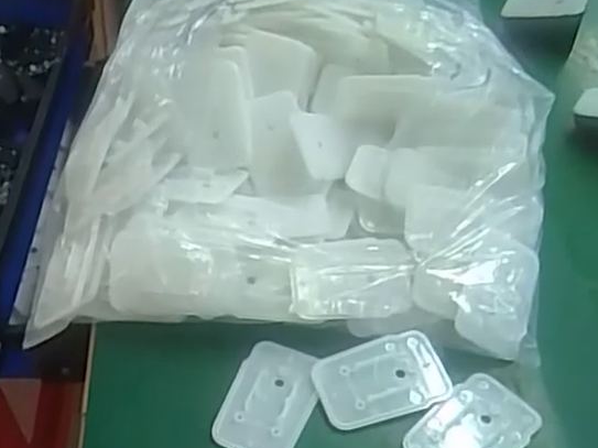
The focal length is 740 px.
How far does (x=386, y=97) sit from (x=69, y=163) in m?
0.20

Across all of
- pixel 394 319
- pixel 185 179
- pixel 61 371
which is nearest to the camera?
pixel 394 319

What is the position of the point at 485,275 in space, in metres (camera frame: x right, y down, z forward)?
(0.103, 0.029, 0.415)

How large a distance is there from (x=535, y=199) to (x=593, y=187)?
93mm

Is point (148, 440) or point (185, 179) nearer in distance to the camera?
point (148, 440)

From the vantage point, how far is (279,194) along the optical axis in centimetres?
45.6

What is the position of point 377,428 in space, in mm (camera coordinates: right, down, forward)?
(40, 106, 383)

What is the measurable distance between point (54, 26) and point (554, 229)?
67.4 cm

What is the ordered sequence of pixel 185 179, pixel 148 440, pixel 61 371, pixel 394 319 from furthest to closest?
pixel 61 371
pixel 185 179
pixel 394 319
pixel 148 440

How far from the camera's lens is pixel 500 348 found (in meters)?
0.41

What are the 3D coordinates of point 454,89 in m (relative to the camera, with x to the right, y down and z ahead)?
(0.095, -0.082, 0.462)

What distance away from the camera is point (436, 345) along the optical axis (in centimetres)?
41.6

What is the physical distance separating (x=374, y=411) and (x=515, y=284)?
10.7 centimetres

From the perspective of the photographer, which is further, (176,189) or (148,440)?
(176,189)

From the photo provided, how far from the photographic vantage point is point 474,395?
1.299ft

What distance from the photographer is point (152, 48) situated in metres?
0.46

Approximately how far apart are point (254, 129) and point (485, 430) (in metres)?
0.23

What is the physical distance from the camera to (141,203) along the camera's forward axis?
1.390 ft

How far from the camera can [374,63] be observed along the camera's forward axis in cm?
50.8

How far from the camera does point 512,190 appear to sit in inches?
17.54

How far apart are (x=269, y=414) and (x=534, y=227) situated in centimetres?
19.4

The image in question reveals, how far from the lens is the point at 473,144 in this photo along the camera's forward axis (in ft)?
1.48
